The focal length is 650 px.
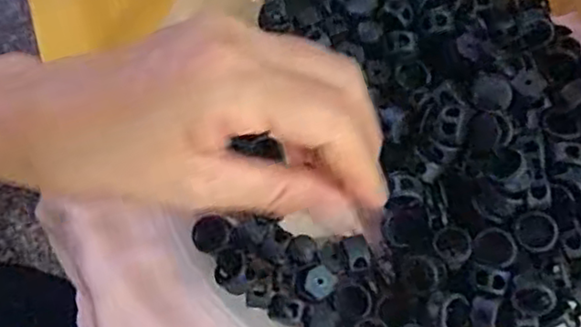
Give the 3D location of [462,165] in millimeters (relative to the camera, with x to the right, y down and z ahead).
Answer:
(75, 1, 291)

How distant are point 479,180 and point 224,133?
0.443ft

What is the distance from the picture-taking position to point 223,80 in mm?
198

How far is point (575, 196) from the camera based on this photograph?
28.3 cm

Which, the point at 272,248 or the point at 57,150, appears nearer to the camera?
the point at 57,150

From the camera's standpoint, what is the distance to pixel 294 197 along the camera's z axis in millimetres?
232

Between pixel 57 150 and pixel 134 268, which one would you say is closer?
pixel 57 150

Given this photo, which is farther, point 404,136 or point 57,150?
point 404,136

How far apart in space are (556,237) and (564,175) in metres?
0.027

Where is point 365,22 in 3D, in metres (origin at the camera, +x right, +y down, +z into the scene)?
(0.037, -0.070, 0.319)

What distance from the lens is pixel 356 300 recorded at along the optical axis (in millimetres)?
292

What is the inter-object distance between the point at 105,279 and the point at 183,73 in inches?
5.44

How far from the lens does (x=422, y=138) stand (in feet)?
0.962

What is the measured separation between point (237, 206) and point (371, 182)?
48mm

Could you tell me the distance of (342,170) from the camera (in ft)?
0.732

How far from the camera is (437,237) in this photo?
0.295 metres

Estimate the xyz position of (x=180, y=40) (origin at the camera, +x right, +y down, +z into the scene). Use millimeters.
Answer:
(-35, -39, 205)

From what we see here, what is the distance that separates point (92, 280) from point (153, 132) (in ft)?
0.407

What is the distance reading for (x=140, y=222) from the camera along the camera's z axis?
302mm

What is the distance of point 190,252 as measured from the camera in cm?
30.1

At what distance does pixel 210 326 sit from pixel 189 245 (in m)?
0.037
